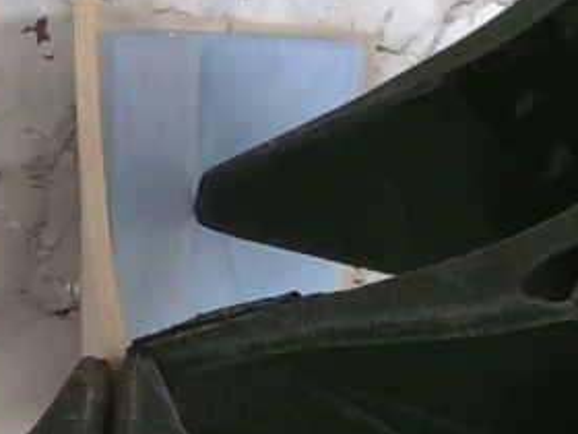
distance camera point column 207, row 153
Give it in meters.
Close to 0.217 m.
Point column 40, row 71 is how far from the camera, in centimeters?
About 18.6 cm.
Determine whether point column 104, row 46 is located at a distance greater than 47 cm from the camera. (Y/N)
N
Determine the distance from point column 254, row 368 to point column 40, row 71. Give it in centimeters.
About 8.5 cm, straight-line.
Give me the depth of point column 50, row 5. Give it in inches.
It's roughly 7.3 in from the lens.
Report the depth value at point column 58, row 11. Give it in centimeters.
Point column 58, row 11 sits about 18.7 cm away.
